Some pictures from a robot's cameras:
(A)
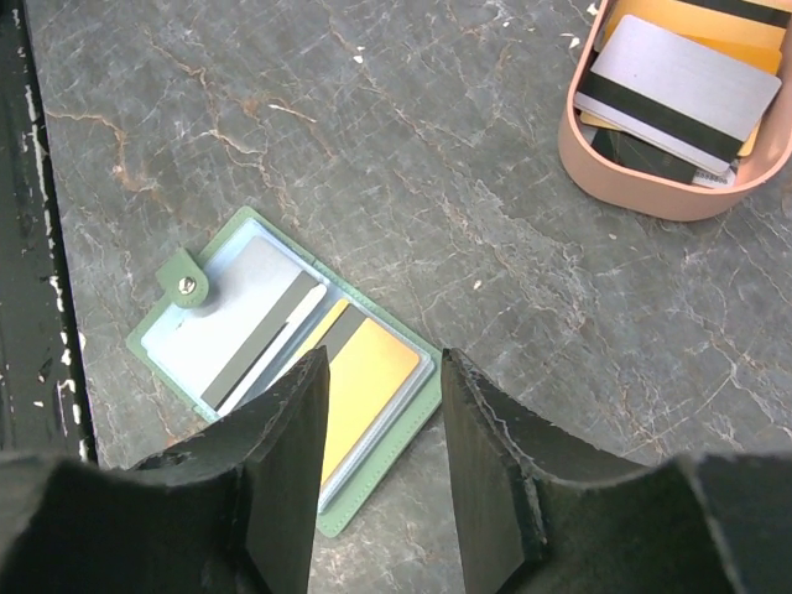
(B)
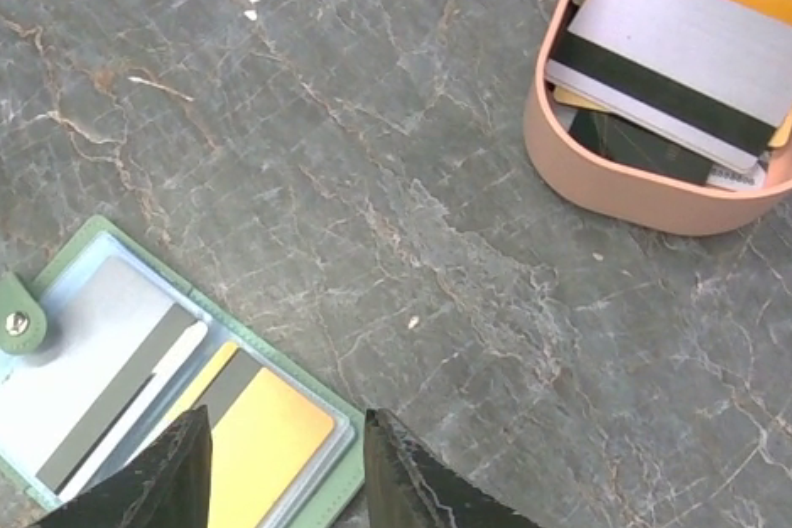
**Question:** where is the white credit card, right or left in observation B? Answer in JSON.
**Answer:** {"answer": "right"}

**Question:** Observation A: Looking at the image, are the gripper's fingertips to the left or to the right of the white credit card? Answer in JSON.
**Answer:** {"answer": "left"}

